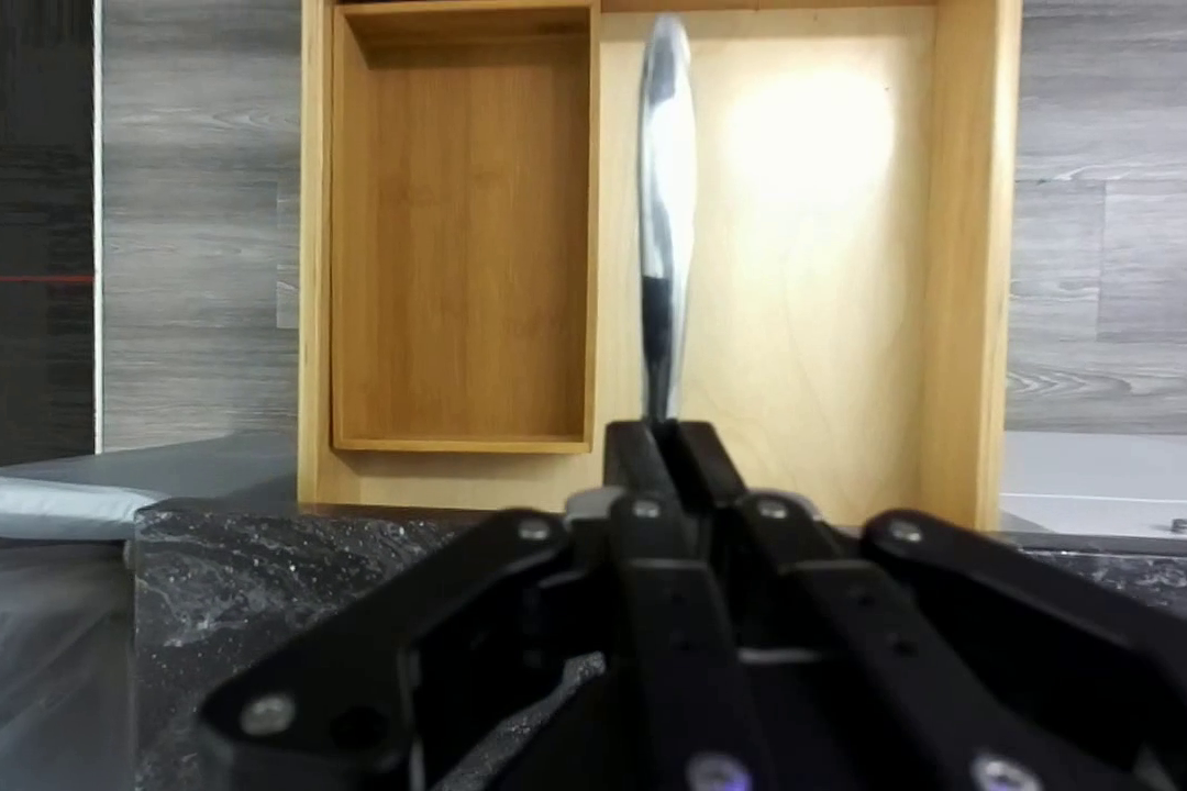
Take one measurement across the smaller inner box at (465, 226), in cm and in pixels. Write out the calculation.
Physical size: about 15.9 cm
Edges: (331, 226), (591, 226)
Apparent size = 591 - 331 = 260 px
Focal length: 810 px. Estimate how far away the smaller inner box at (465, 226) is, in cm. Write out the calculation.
Depth = focal length * physical size / apparent size = 810 * 15.9 / 260 = 49.5 cm
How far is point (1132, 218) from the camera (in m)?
1.15
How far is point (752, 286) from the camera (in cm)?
50.8
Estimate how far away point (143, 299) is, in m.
1.31
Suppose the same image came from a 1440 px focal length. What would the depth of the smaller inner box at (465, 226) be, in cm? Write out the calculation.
Depth = focal length * physical size / apparent size = 1440 * 15.9 / 260 = 88.1 cm
